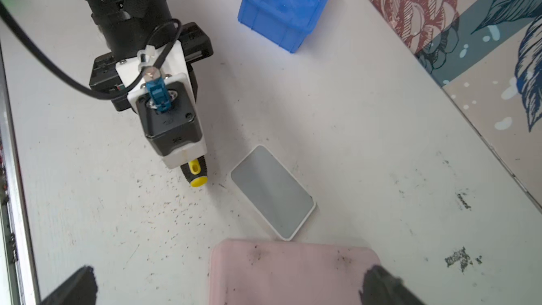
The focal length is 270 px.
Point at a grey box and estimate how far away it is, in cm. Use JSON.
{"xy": [271, 191], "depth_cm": 33.9}
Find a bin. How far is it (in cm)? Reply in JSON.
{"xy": [267, 20], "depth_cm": 46.3}
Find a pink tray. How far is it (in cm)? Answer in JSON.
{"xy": [291, 292], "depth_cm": 28.5}
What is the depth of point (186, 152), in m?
0.18
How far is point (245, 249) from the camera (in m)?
0.29
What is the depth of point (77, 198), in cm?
30.4
